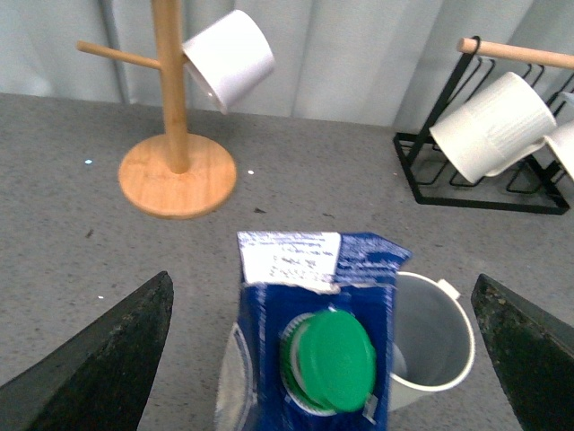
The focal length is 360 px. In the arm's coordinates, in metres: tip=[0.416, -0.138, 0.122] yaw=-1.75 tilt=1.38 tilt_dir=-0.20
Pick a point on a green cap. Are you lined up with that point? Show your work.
Green cap: at (335, 372)
Spot straight below the gripper: (311, 318)
Error right in the picture ≈ 0.009 m
Error up in the picture ≈ -0.014 m
Picture right, in the arm's axes = (cos(yaw), sin(yaw)) = (cos(-1.75), sin(-1.75)) = (-0.178, -0.984)
Picture up, in the arm's axes = (-sin(yaw), cos(yaw)) = (0.984, -0.178)
Move = error right * picture right + error up * picture up = 0.009 * (-0.178, -0.984) + (-0.014) * (0.984, -0.178) = (-0.015, -0.006) m
New position = tip + move = (0.416, -0.138) + (-0.015, -0.006) = (0.401, -0.144) m
Length of the move = sqrt((-0.015)^2 + (-0.006)^2) = 0.016 m
Lined up (within 0.02 m)? 0.016 < 0.02, so yes
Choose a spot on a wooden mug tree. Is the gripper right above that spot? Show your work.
Wooden mug tree: at (178, 174)
Spot straight below the gripper: (311, 318)
Error right in the picture ≈ -0.110 m
Error up in the picture ≈ 0.272 m
Picture right, in the arm's axes = (cos(yaw), sin(yaw)) = (cos(-1.75), sin(-1.75)) = (-0.178, -0.984)
Picture up, in the arm's axes = (-sin(yaw), cos(yaw)) = (0.984, -0.178)
Move = error right * picture right + error up * picture up = -0.110 * (-0.178, -0.984) + 0.272 * (0.984, -0.178) = (0.287, 0.060) m
New position = tip + move = (0.416, -0.138) + (0.287, 0.060) = (0.703, -0.078) m
Length of the move = sqrt(0.287^2 + 0.060^2) = 0.293 m
Lined up (within 0.02 m)? 0.293 >= 0.02, so no
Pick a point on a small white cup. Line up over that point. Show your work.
Small white cup: at (230, 56)
Spot straight below the gripper: (311, 318)
Error right in the picture ≈ -0.058 m
Error up in the picture ≈ 0.262 m
Picture right, in the arm's axes = (cos(yaw), sin(yaw)) = (cos(-1.75), sin(-1.75)) = (-0.178, -0.984)
Picture up, in the arm's axes = (-sin(yaw), cos(yaw)) = (0.984, -0.178)
Move = error right * picture right + error up * picture up = -0.058 * (-0.178, -0.984) + 0.262 * (0.984, -0.178) = (0.268, 0.010) m
New position = tip + move = (0.416, -0.138) + (0.268, 0.010) = (0.684, -0.128) m
Length of the move = sqrt(0.268^2 + 0.010^2) = 0.268 m
Lined up already (within 0.02 m)? 0.268 >= 0.02, so no
